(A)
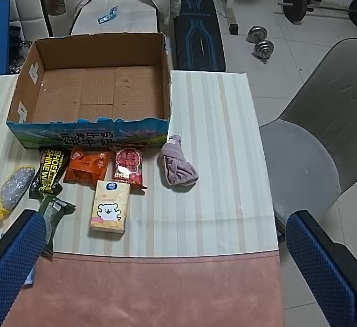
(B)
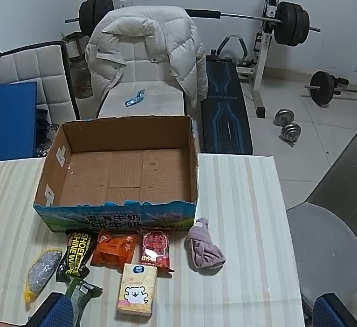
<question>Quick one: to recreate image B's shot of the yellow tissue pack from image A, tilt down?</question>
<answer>no</answer>
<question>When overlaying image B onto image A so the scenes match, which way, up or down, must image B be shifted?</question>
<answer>up</answer>
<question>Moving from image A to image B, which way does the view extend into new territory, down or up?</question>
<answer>up</answer>
